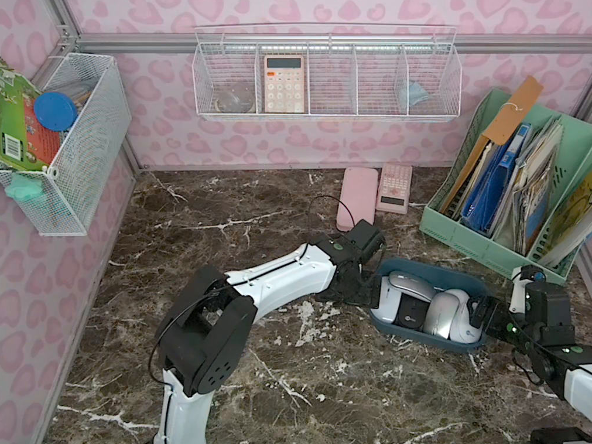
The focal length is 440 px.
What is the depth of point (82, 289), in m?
1.02
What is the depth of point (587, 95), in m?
1.07
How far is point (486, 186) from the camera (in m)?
0.96
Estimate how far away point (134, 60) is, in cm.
102.7
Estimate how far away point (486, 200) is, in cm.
99.7
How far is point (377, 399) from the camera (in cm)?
83.6
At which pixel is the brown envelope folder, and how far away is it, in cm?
(508, 124), 84.5 cm
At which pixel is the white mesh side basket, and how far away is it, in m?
(67, 205), 0.753 m
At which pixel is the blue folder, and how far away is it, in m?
(485, 191), 0.961 m
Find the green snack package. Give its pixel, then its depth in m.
(20, 140), 0.707 m
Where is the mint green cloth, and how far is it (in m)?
(24, 188), 0.643 m
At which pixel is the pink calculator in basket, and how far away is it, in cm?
(283, 75), 95.6 cm
